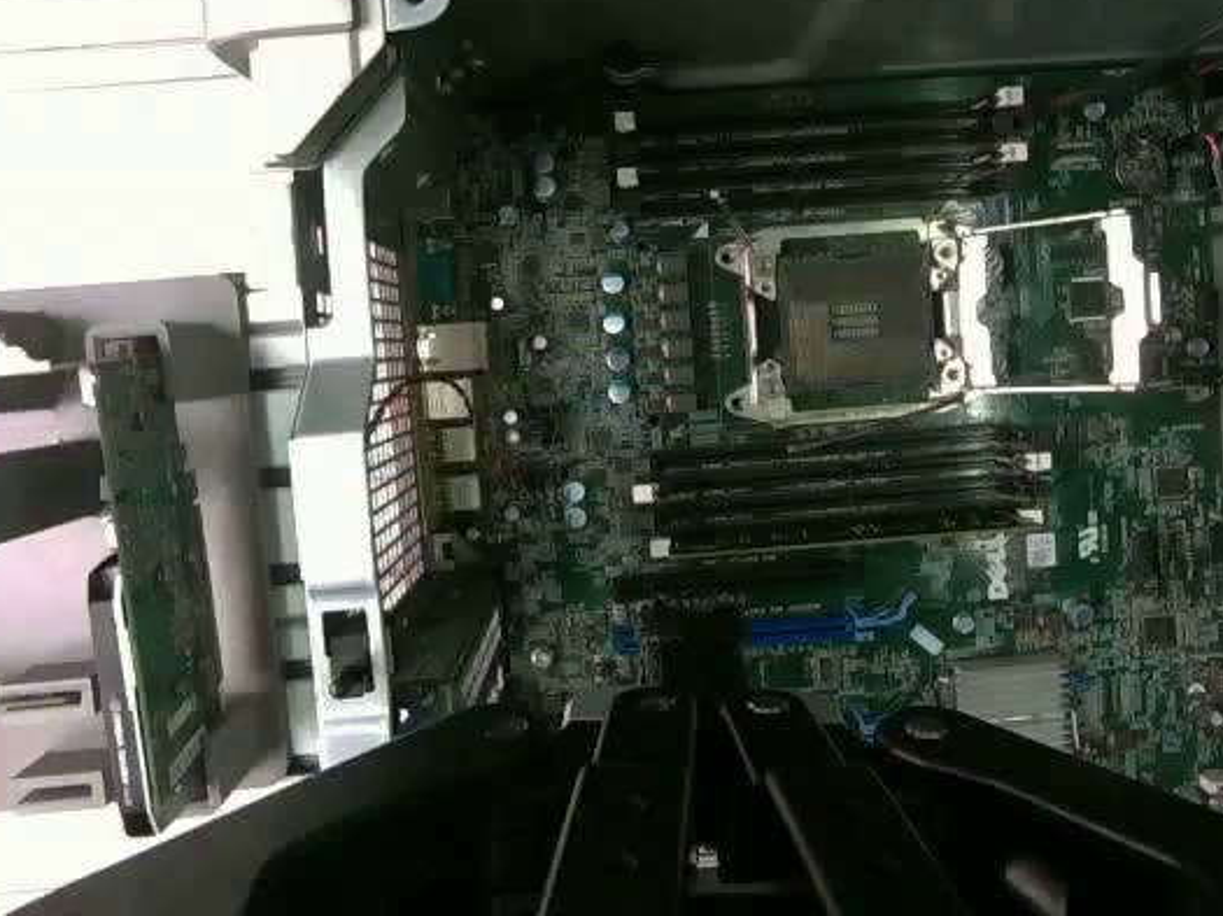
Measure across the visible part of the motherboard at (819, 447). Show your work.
Real size ≈ 23.9 cm
Edges: (805, 89), (829, 704)
Size in pixels = sqrt((829 - 805)^2 + (704 - 89)^2) = 615 px
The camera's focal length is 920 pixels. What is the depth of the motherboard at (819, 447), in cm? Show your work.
Depth = focal length * real size / size in pixels = 920 * 23.9 / 615 = 35.8 cm
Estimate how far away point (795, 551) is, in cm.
35.5
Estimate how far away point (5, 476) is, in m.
0.31
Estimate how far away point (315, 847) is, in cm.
8.2
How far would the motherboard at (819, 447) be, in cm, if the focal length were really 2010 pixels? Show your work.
Depth = focal length * real size / size in pixels = 2010 * 23.9 / 615 = 78.1 cm
